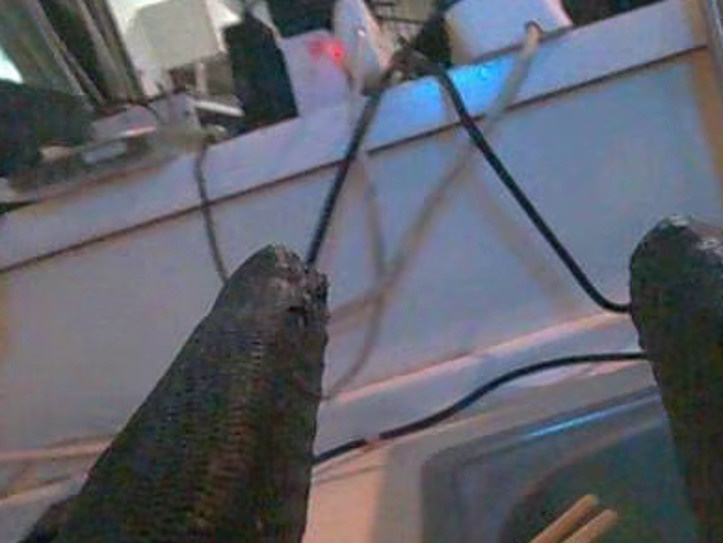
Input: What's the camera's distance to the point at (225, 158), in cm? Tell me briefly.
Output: The depth of the point at (225, 158) is 51.7 centimeters.
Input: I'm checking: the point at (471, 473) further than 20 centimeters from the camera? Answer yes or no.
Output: yes
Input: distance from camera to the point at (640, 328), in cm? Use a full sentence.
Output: The estimated depth of the point at (640, 328) from the camera is 10.1 centimeters.
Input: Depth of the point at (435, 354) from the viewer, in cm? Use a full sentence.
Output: Looking through the camera, the point at (435, 354) is about 55.1 centimeters away.
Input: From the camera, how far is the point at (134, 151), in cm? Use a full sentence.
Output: The point at (134, 151) lies at roughly 48.5 centimeters from the camera.
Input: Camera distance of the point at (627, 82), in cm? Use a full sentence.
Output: The camera is separated from the point at (627, 82) by 49.4 centimeters.
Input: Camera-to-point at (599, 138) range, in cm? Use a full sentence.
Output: The range from the camera to the point at (599, 138) is 50.1 centimeters.
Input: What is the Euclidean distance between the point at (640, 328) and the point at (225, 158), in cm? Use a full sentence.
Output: A straight line from the point at (640, 328) to the point at (225, 158) would be 44.4 centimeters long.
